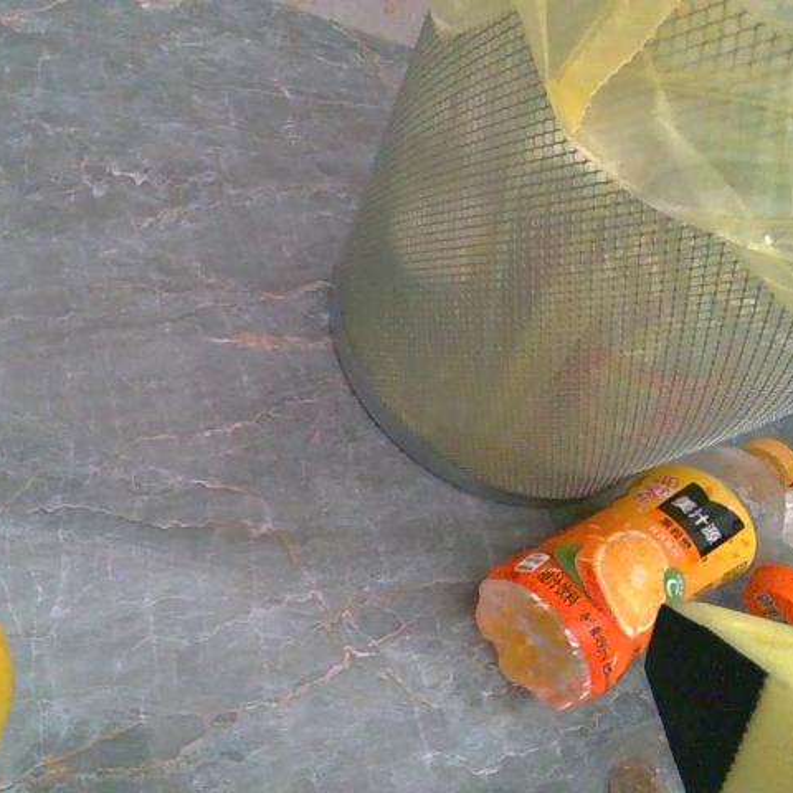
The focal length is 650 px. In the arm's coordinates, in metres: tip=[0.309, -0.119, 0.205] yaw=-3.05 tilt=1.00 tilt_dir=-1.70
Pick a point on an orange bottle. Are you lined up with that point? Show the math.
Orange bottle: pixel (567, 612)
Where the gripper would land if it went straight down: (178, 718)
Error right in the picture ≈ 0.142 m
Error up in the picture ≈ 0.036 m
Picture right, in the arm's axes = (cos(yaw), sin(yaw)) = (cos(-3.05), sin(-3.05)) = (-0.996, -0.091)
Picture up, in the arm's axes = (-sin(yaw), cos(yaw)) = (0.091, -0.996)
Move = error right * picture right + error up * picture up = 0.142 * (-0.996, -0.091) + 0.036 * (0.091, -0.996) = (-0.138, -0.049) m
Target = tip + move = (0.309, -0.119) + (-0.138, -0.049) = (0.171, -0.168) m
Distance to move = sqrt((-0.138)^2 + (-0.049)^2) = 0.146 m
Lined up (within 0.02 m)? 0.146 >= 0.02, so no
